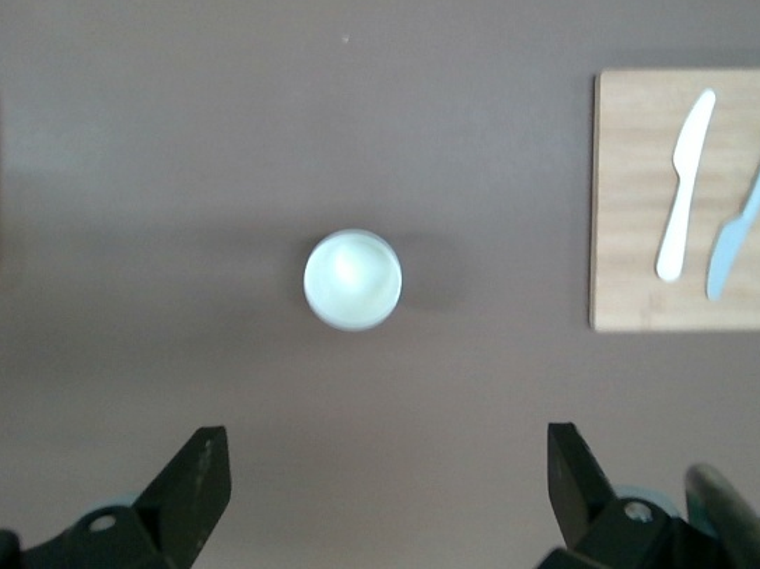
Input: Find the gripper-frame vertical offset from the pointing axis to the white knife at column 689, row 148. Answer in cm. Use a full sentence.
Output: The up/down move of the end effector in its own frame that lines it up with the white knife at column 689, row 148 is 10.0 centimetres up.
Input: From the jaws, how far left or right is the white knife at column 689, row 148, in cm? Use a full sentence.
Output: The lateral shift required before the jaws line up with the white knife at column 689, row 148 is 25.4 centimetres right.
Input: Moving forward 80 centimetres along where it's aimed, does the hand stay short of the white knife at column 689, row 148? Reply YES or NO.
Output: NO
